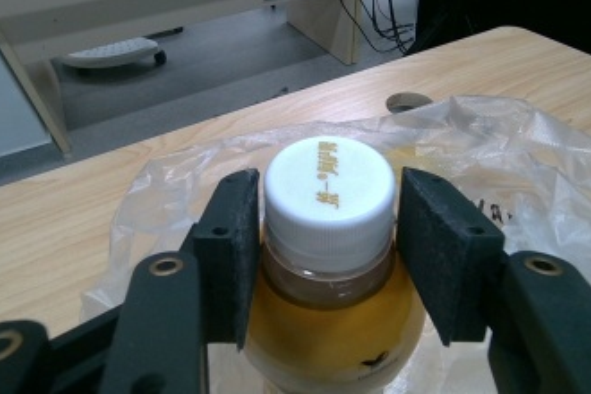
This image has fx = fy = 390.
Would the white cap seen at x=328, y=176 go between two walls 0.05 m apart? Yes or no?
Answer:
yes
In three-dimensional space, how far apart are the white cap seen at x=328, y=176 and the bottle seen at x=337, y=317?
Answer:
about 0.031 m
